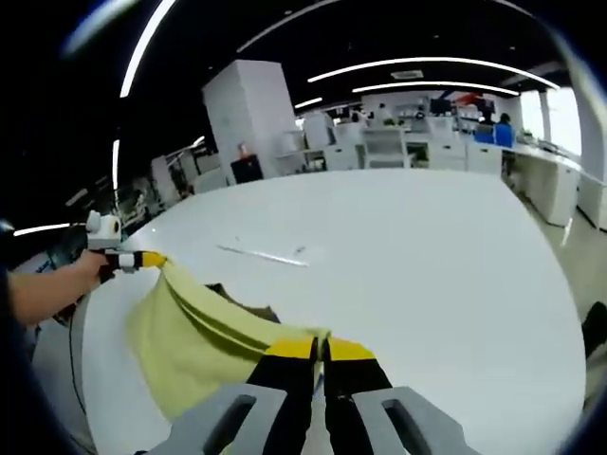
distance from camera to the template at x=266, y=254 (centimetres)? about 37.4 cm
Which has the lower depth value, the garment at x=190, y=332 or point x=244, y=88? the garment at x=190, y=332
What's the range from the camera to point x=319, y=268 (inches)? about 11.8 in
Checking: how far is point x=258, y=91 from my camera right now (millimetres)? about 2236 mm
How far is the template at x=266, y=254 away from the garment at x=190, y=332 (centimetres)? about 20.7 cm
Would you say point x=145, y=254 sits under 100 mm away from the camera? no
